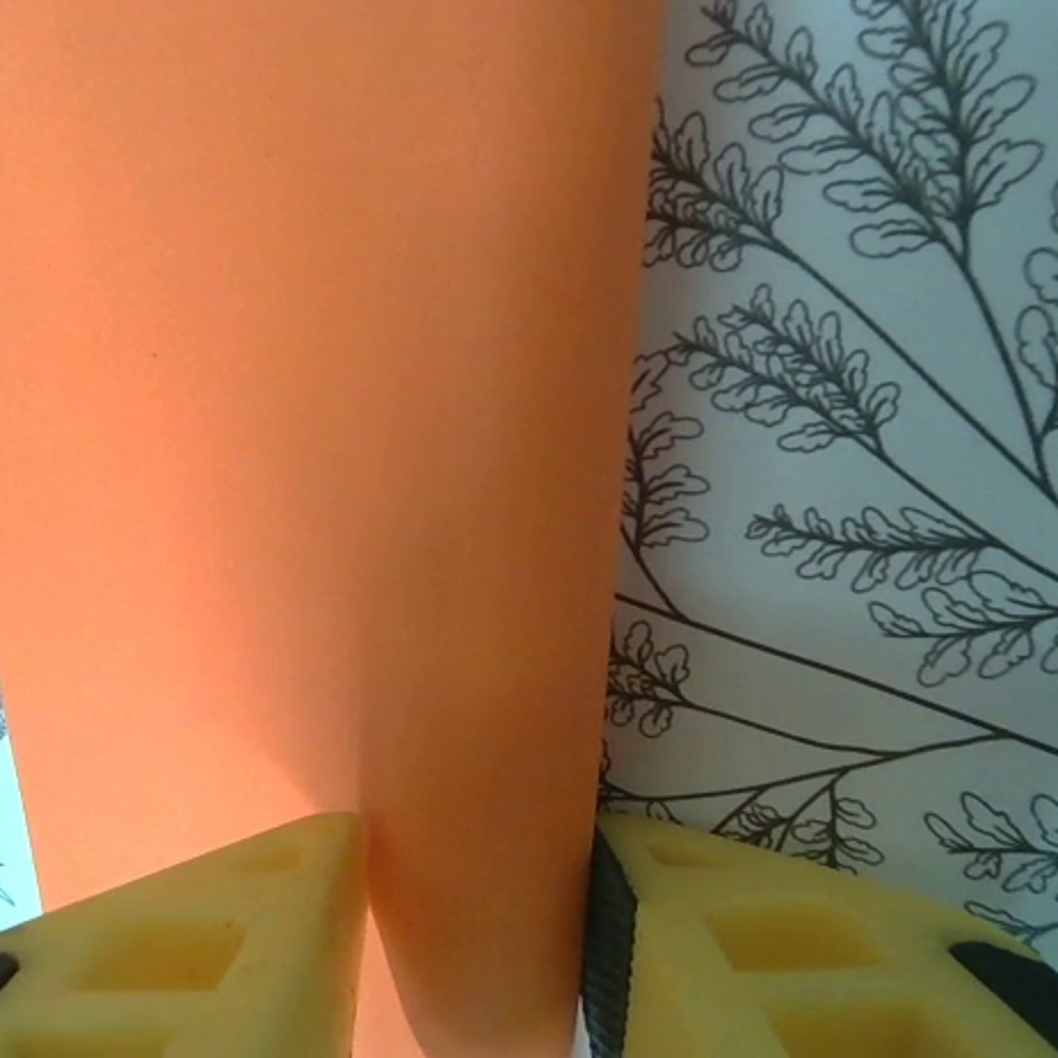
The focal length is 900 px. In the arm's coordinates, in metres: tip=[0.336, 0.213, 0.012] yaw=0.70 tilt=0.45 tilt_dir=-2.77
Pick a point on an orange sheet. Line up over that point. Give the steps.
Orange sheet: pixel (282, 234)
Where the gripper would land: (479, 848)
Gap right in the picture ≈ -0.015 m
Gap up in the picture ≈ 0.062 m
Picture right, in the arm's axes = (cos(yaw), sin(yaw)) = (cos(0.70), sin(0.70)) = (0.765, 0.644)
Picture up, in the arm's axes = (-sin(yaw), cos(yaw)) = (-0.644, 0.765)
Move = gap right × picture right + gap up × picture up = -0.015 × (0.765, 0.644) + 0.062 × (-0.644, 0.765) = (-0.051, 0.038) m
New position = tip + move = (0.336, 0.213) + (-0.051, 0.038) = (0.285, 0.251) m
Distance to move = √((-0.051)² + 0.038²) = 0.064 m
Lined up already (within 0.02 m)? 0.064 ≥ 0.02, so no
